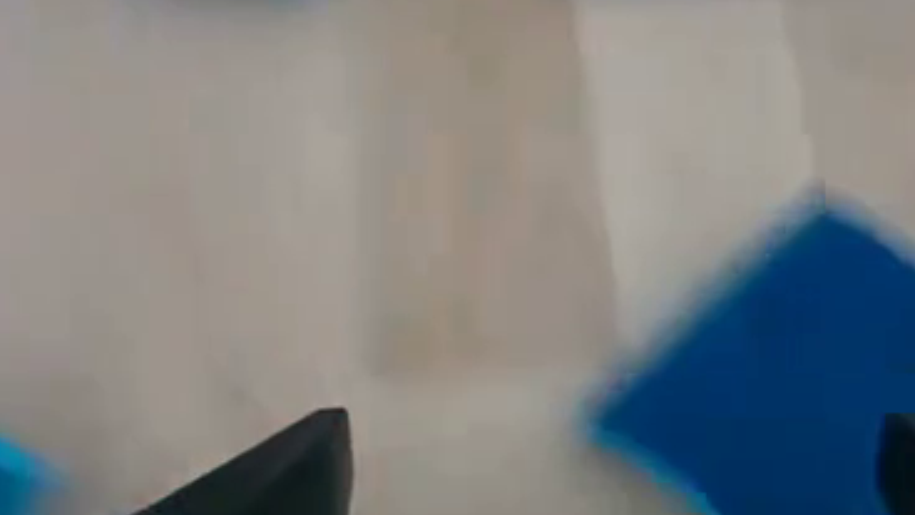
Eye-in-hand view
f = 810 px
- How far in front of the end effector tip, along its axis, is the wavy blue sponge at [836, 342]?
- 55 millimetres
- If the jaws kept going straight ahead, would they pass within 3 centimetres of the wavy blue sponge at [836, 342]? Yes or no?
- No
